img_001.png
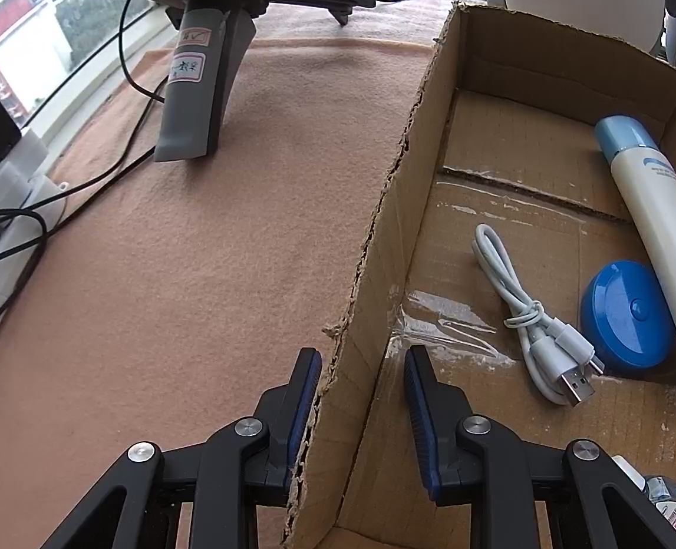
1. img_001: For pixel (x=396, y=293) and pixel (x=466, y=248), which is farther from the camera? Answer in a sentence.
Of pixel (x=396, y=293) and pixel (x=466, y=248), the one farther from the camera is pixel (x=466, y=248).
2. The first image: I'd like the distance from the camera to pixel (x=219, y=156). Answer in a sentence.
The distance from the camera to pixel (x=219, y=156) is 20.0 centimetres.
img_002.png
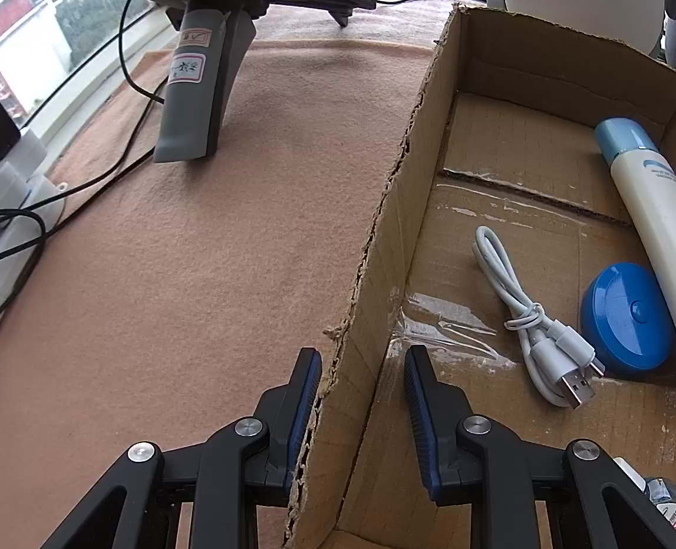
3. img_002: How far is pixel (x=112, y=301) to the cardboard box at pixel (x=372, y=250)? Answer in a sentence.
A straight line from pixel (x=112, y=301) to the cardboard box at pixel (x=372, y=250) would be 14.9 centimetres long.
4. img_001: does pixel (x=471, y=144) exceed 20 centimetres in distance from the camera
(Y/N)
N.
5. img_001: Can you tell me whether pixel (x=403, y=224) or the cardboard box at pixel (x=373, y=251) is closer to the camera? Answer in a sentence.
Looking at pixel (x=403, y=224) and the cardboard box at pixel (x=373, y=251), the camera sits closer to the cardboard box at pixel (x=373, y=251).
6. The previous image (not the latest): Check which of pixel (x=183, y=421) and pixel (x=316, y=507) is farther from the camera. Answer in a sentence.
Of pixel (x=183, y=421) and pixel (x=316, y=507), the one farther from the camera is pixel (x=183, y=421).
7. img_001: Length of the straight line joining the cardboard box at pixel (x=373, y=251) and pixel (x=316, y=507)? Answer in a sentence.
The Euclidean distance from the cardboard box at pixel (x=373, y=251) to pixel (x=316, y=507) measures 6.5 centimetres.
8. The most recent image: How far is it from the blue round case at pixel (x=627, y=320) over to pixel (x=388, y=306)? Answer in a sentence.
The distance of the blue round case at pixel (x=627, y=320) from pixel (x=388, y=306) is about 10.0 centimetres.
